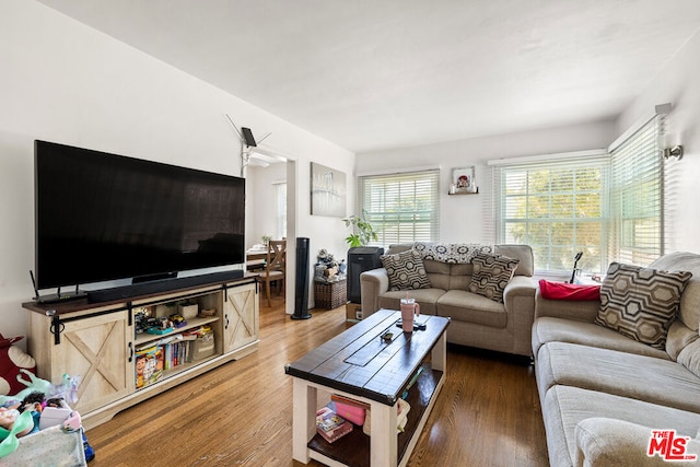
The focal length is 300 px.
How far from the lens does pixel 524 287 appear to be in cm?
244

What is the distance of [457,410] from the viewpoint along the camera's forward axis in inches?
72.5

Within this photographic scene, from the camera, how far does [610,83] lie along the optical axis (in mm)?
2633

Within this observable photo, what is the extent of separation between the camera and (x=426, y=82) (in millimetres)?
2633

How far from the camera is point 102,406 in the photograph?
171 centimetres

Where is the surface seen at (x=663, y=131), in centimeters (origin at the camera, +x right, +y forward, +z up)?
(240, 228, 78)

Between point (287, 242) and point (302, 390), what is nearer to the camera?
point (302, 390)

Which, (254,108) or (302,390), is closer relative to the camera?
(302,390)

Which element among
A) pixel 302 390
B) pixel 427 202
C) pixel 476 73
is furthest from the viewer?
pixel 427 202

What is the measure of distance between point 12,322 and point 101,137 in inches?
47.8

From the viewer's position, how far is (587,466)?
0.74 meters

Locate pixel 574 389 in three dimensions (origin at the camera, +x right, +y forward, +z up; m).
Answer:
(0.94, 1.24, -0.65)

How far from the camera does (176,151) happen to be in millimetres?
2443

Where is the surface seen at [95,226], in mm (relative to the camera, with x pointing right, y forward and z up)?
(-1537, 1802, 40)

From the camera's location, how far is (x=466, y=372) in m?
2.35

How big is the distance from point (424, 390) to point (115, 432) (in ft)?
5.84

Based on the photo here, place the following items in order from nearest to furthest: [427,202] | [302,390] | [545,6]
[302,390] < [545,6] < [427,202]

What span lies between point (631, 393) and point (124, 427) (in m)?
2.50

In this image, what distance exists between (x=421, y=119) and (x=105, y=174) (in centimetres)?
306

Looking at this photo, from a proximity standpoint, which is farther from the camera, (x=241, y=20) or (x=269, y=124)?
(x=269, y=124)

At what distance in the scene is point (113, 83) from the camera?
2062 millimetres

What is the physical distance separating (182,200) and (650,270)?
3.17 meters

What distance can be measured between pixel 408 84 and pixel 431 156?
6.39ft
